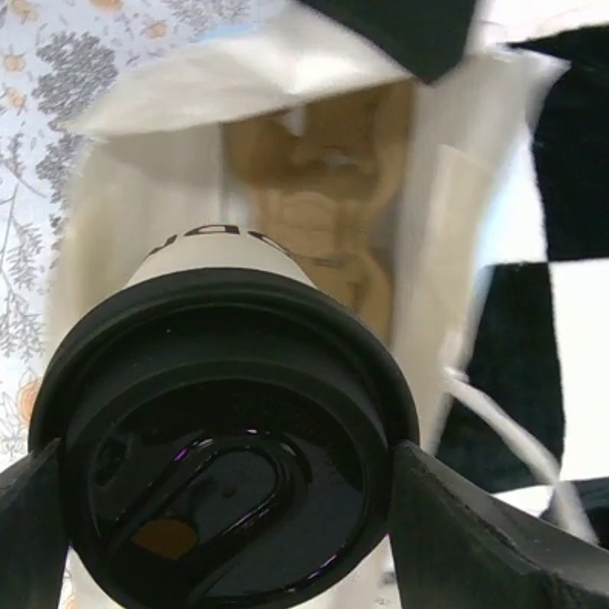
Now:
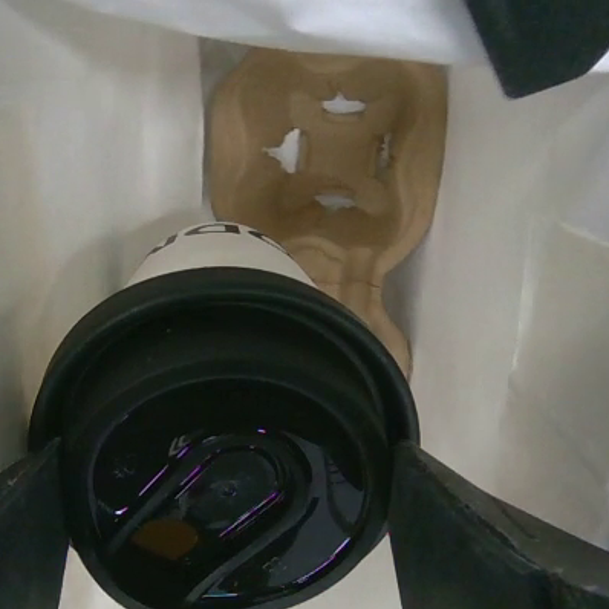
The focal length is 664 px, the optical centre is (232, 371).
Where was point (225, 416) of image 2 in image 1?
moved
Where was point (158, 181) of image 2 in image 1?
hidden
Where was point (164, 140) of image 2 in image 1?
hidden
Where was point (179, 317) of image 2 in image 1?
moved
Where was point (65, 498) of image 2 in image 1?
on the gripper
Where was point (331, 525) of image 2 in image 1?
moved
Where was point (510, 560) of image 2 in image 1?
on the gripper
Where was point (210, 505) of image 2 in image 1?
moved
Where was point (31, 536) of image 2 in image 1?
on the gripper
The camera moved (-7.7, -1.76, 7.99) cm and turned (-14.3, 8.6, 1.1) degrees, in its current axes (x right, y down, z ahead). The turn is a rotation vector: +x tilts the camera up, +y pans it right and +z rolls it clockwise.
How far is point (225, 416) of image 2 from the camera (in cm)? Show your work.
Same point in image 1: it moved, so can't triangulate
Depth ≈ 13.4 cm
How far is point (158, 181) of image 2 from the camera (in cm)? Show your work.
Same point in image 1: hidden, so can't triangulate
Depth ≈ 23.9 cm
